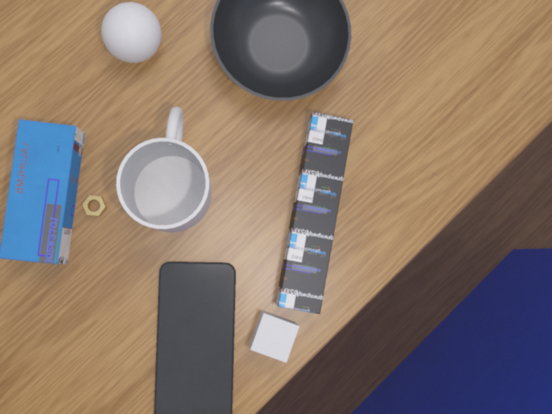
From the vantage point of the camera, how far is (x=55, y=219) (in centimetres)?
55.4

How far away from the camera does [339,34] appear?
0.603m

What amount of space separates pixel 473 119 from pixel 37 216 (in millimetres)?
448

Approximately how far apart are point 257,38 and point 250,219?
0.612ft

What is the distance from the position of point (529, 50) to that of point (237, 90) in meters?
0.317

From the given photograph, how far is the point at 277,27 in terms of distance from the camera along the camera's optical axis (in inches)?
24.38

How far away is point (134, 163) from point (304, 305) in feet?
0.677

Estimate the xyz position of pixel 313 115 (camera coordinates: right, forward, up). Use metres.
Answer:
(0.036, 0.580, 0.089)

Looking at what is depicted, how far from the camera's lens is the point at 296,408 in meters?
1.328

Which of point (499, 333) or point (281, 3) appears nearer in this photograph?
point (281, 3)

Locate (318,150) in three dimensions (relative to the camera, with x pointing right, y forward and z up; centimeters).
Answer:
(4.1, 57.7, 5.5)

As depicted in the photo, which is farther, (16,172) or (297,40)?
(297,40)

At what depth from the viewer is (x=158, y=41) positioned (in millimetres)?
579

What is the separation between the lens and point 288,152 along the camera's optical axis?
61.4cm

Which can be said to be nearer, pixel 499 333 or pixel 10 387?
pixel 10 387

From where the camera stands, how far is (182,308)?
1.919 ft

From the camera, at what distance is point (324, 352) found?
4.406ft
